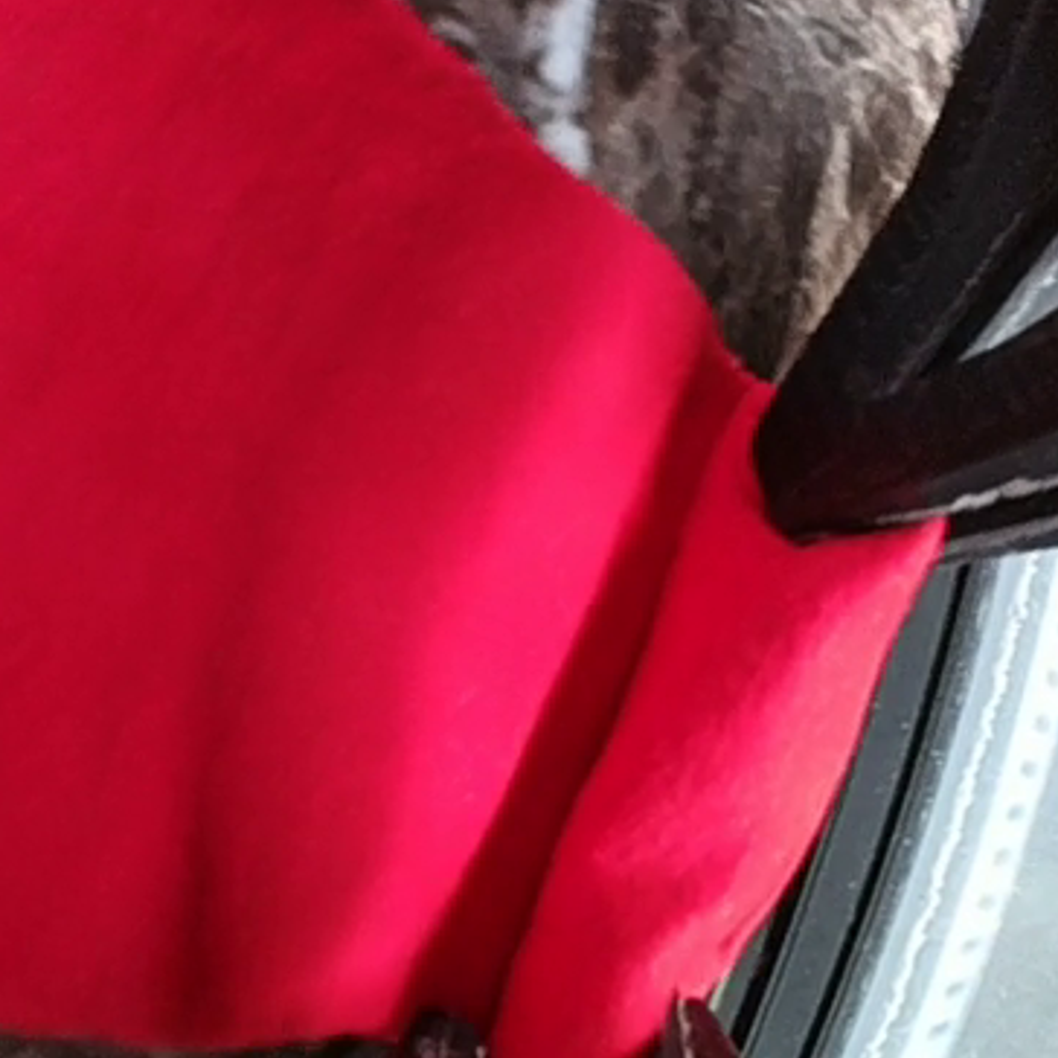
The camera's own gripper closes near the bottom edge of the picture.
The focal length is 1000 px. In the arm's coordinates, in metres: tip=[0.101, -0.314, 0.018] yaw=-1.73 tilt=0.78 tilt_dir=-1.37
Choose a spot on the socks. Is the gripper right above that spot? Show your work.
Socks: at (126, 454)
Going straight down, the gripper lands at: (558, 1035)
Error right in the image ≈ -0.033 m
Error up in the image ≈ 0.060 m
Image right, in the arm's axes = (cos(yaw), sin(yaw)) = (cos(-1.73), sin(-1.73)) = (-0.159, -0.987)
Image up, in the arm's axes = (-sin(yaw), cos(yaw)) = (0.987, -0.159)
Move = error right * image right + error up * image up = -0.033 * (-0.159, -0.987) + 0.060 * (0.987, -0.159) = (0.064, 0.023) m
Goal = tip + move = (0.101, -0.314) + (0.064, 0.023) = (0.165, -0.291) m
Length of the move = sqrt(0.064^2 + 0.023^2) = 0.068 m
Lined up (within 0.02 m)? 0.068 >= 0.02, so no
